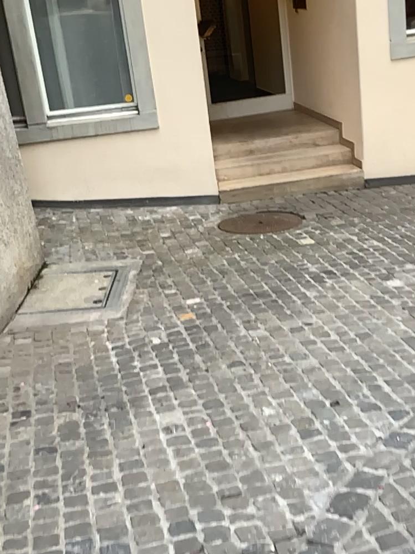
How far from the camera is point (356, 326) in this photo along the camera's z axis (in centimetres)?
460

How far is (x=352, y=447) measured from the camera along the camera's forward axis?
11.0ft

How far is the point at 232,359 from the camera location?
4281 mm

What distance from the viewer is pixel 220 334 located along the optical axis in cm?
460

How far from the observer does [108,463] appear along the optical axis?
3.39m

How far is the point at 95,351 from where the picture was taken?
4585 mm

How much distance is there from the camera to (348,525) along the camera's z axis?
111 inches
